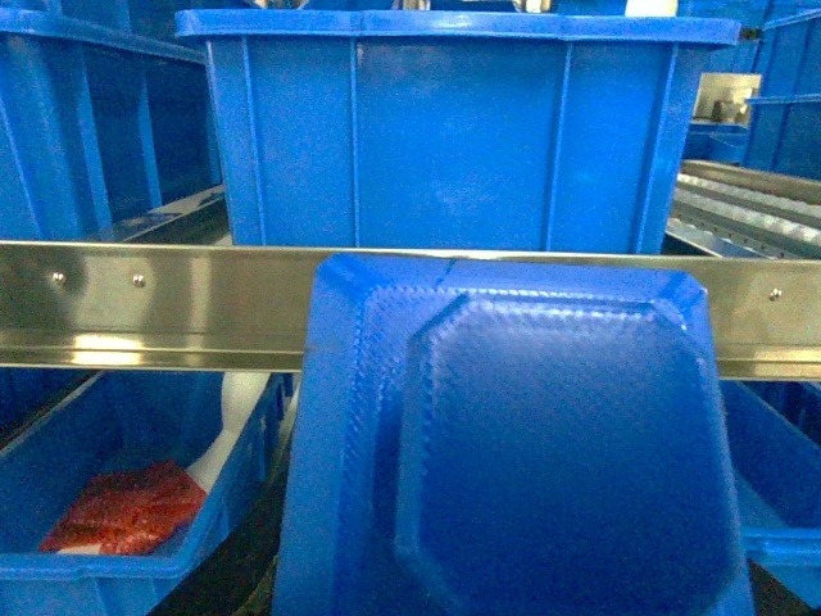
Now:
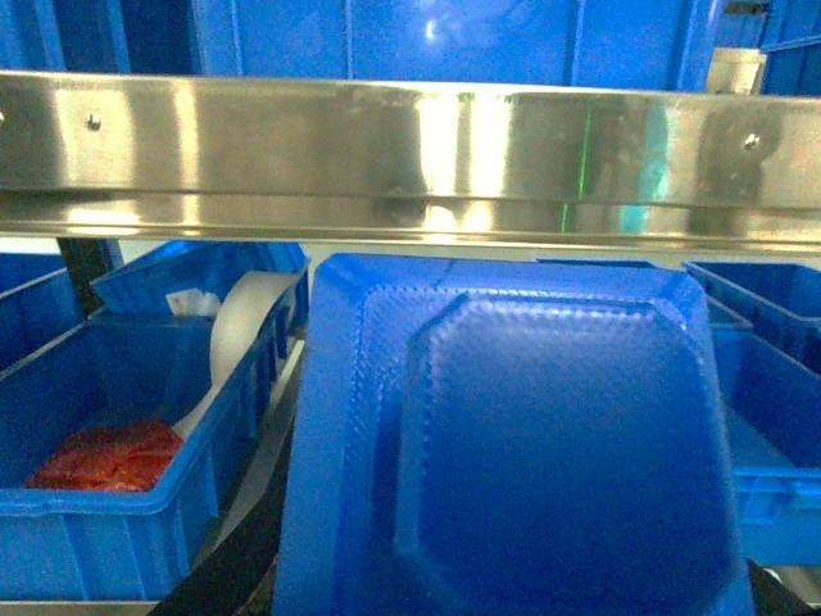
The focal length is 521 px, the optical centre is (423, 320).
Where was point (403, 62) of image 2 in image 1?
[402, 230]
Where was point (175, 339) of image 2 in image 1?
[187, 382]
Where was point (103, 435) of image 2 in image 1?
[122, 480]
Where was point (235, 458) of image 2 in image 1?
[247, 506]
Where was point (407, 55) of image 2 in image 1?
[405, 225]
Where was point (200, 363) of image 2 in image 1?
[212, 408]
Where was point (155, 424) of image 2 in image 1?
[169, 467]
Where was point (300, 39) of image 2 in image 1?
[314, 212]
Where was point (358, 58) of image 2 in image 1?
[364, 226]
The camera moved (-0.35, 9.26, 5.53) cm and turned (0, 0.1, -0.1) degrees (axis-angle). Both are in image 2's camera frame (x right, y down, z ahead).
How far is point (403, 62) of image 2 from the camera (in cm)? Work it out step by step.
Same point in image 1: (402, 230)
Lens distortion: small
Corrected for the turn = (402, 230) rotated by (0, -0.1, 0.1) degrees = (401, 230)
Shift in y = 230 − 62 = 168 px
Pixels from centre = 230 − 320 = -90 px
Depth = (focal length × move down − pixels from centre × move ahead) ÷ shift = (521 × 9.26 − (-90) × 5.53) ÷ 168 = (4824.46 − (-497.7)) ÷ 168 = 5322.16 ÷ 168 = 31.7 cm
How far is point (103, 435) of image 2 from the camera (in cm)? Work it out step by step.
Same point in image 1: (122, 480)
Lens distortion: small
Corrected for the turn = (122, 480) rotated by (0, -0.1, 0.1) degrees = (121, 480)
Shift in y = 480 − 435 = 45 px
Pixels from centre = 480 − 320 = 160 px
Depth = (focal length × move down − pixels from centre × move ahead) ÷ shift = (521 × 9.26 − 160 × 5.53) ÷ 45 = (4824.46 − 884.8) ÷ 45 = 3939.66 ÷ 45 = 87.5 cm
